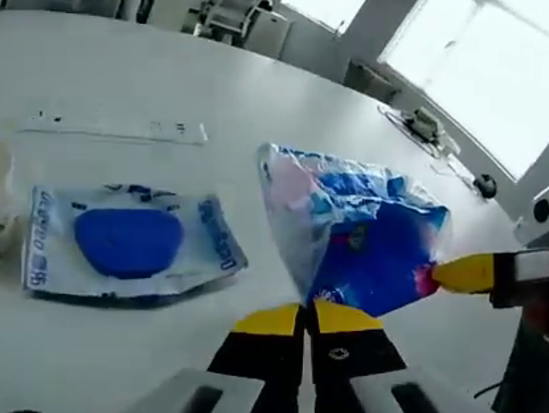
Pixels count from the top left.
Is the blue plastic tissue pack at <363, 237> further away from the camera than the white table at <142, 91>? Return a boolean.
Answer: False
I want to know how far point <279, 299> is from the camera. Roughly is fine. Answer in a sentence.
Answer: The range from the camera to point <279, 299> is 0.28 m.
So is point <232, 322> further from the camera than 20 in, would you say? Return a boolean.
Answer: False
